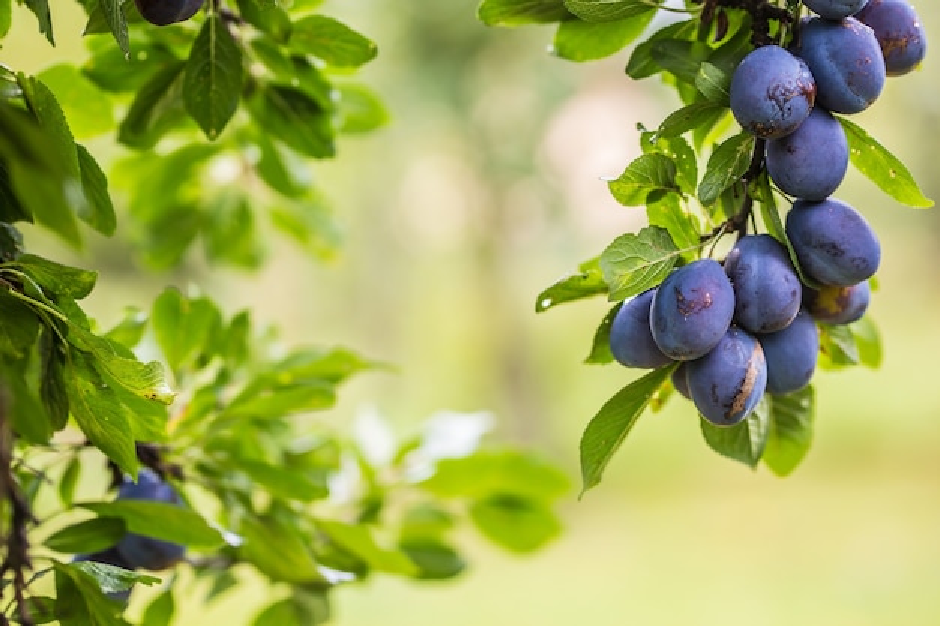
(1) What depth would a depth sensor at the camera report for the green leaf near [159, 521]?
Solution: Approximately 642mm.
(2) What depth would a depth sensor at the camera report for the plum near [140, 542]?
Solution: Approximately 684mm.
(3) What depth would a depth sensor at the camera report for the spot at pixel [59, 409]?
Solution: Approximately 582mm.
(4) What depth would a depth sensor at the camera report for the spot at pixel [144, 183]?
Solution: Approximately 917mm.
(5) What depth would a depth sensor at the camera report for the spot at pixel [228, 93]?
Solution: Approximately 660mm.
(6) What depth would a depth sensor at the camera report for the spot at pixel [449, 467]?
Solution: Approximately 876mm.
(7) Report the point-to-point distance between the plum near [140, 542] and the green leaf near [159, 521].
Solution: Best guess: 47mm.
